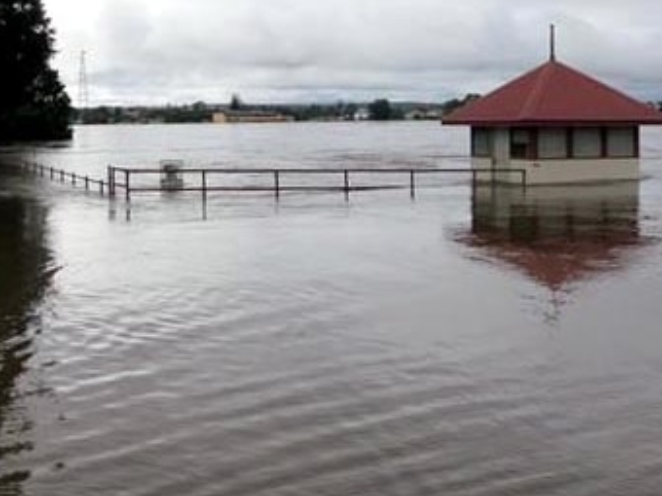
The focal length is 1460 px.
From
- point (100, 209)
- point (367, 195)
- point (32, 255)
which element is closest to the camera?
point (32, 255)

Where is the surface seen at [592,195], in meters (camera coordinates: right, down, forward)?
(7.76, -1.55, 43.29)

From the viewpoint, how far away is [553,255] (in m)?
24.6

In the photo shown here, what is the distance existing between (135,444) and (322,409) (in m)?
1.83

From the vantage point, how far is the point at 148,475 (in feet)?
31.6

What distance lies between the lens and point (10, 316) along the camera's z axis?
17.2m

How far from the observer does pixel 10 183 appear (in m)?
51.6

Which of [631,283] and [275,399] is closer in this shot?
[275,399]

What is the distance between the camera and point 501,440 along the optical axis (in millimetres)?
10591

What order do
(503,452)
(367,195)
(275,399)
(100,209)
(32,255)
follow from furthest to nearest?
(367,195), (100,209), (32,255), (275,399), (503,452)

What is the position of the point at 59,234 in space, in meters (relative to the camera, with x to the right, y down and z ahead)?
(-5.47, -0.27, 29.56)

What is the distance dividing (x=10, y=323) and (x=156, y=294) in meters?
3.03

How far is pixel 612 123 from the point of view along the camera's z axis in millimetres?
49746

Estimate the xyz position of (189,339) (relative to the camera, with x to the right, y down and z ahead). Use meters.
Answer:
(-1.50, 0.97, 15.50)

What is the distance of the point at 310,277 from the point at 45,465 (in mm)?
11764

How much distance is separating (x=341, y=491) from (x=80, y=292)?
10.9 meters

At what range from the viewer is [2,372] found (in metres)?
13.4

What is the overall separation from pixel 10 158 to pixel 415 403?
71133 mm

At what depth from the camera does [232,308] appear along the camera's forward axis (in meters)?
18.0

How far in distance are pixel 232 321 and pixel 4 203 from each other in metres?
24.6

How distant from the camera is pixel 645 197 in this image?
43043 millimetres

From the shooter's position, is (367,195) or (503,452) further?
(367,195)

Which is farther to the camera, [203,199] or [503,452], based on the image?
[203,199]
